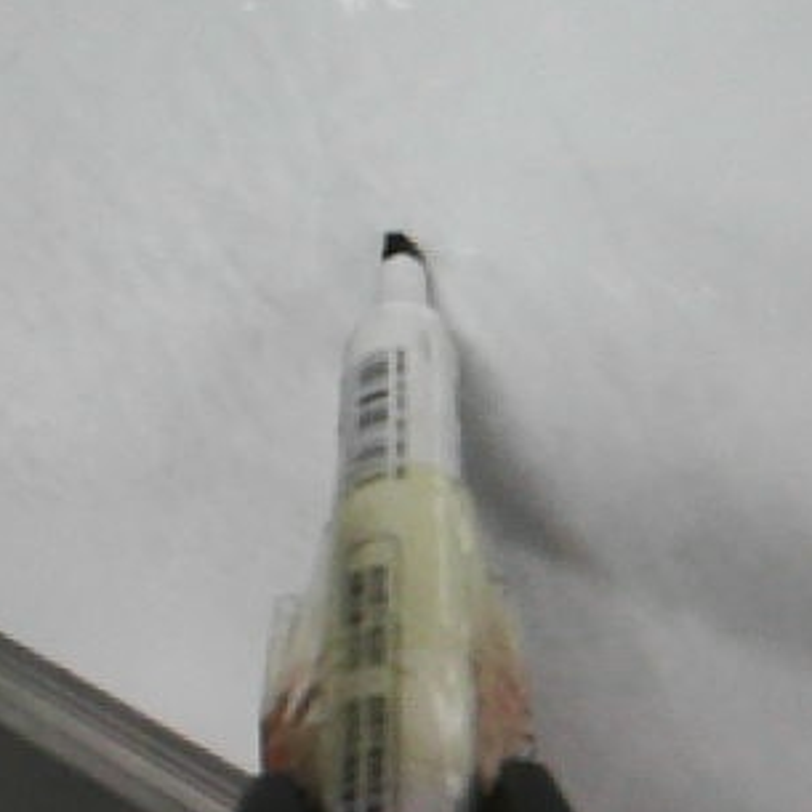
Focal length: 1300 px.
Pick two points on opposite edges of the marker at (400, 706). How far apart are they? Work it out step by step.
Real size ≈ 2.7 cm
Edge pixels: (264, 706), (525, 706)
Apparent size = 525 - 264 = 261 px
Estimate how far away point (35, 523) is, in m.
0.247
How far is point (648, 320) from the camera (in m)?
0.168
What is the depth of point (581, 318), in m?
0.173
